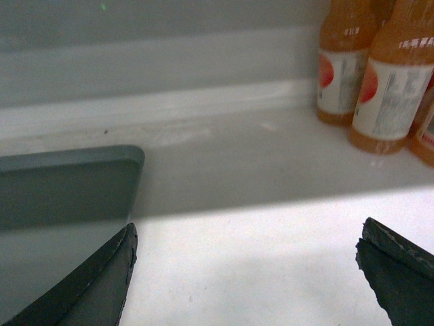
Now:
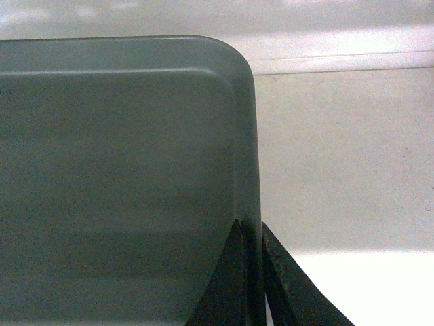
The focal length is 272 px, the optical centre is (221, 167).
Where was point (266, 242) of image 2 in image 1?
on the gripper
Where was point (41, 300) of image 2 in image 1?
out of view
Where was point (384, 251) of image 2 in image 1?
[250, 209]
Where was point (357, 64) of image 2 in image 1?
[247, 107]
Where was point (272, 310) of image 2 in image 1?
on the gripper
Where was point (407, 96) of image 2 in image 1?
[281, 123]
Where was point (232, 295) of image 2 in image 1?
on the gripper
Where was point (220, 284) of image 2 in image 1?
on the gripper
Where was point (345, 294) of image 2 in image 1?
[219, 236]
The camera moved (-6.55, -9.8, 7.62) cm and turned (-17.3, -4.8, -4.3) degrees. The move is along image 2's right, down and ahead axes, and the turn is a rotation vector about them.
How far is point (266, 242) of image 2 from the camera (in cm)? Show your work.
Same point in image 1: it moves with the camera, so can't triangulate
Depth ≈ 8.5 cm
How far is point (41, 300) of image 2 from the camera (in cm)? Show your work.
Same point in image 1: out of view, so can't triangulate
Depth ≈ 9.4 cm
